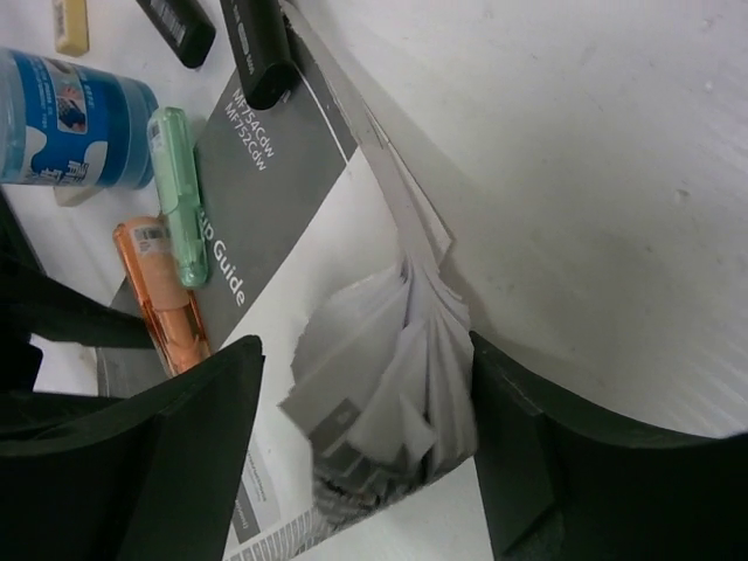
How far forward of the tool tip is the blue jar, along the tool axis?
0.123 m
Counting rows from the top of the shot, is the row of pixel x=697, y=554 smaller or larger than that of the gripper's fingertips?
Larger
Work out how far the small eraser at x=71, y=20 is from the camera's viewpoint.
0.290 m
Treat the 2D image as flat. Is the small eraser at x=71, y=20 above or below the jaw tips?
Above
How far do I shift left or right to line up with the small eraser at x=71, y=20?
0.187 m left
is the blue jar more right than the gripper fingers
No
